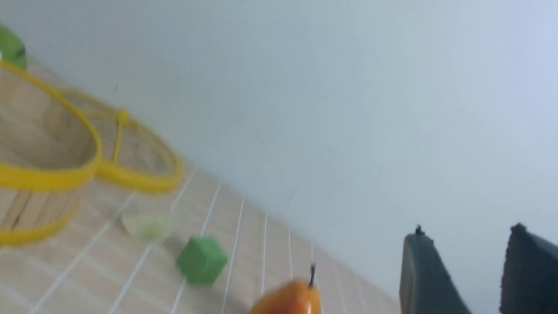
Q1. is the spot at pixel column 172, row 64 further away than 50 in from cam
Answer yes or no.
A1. No

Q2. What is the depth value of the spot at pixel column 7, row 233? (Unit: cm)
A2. About 37.0 cm

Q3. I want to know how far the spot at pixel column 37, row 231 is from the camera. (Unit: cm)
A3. About 39.5 cm

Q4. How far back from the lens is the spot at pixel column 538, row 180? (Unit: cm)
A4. About 80.9 cm

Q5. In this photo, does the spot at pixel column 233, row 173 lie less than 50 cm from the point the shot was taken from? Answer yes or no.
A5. No

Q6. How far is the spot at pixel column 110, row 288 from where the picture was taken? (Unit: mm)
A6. About 409 mm

